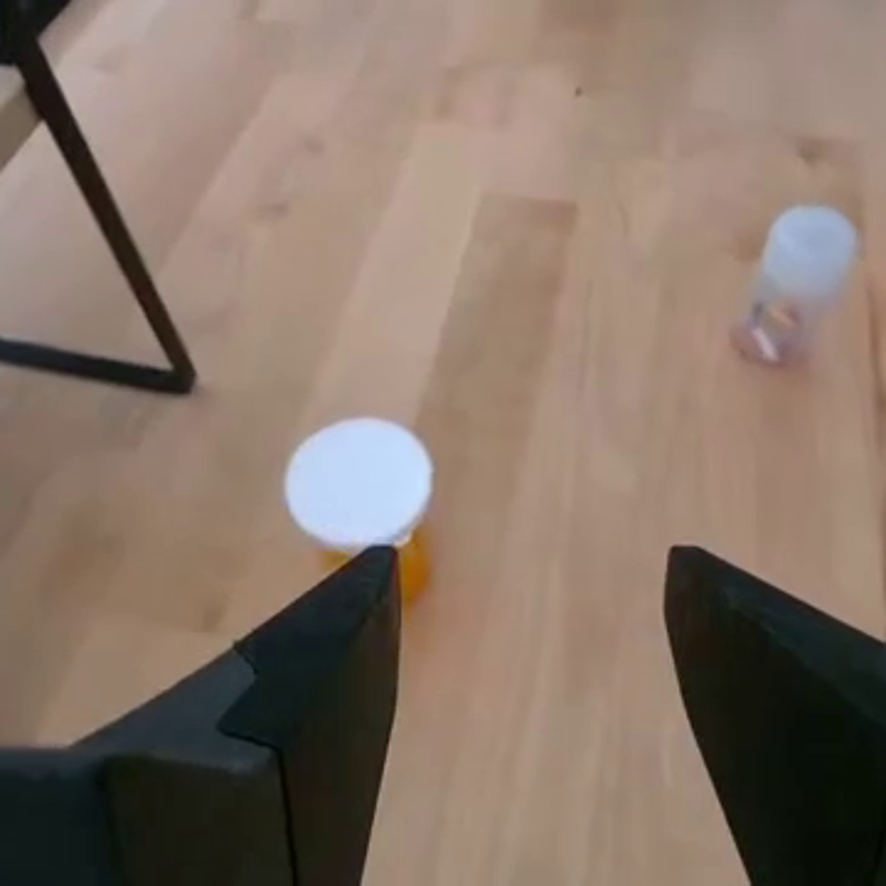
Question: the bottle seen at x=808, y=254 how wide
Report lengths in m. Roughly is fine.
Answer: ~0.03 m

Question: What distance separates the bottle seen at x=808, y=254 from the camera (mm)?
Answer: ~302 mm

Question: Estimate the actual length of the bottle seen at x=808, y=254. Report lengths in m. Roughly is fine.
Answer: ~0.07 m

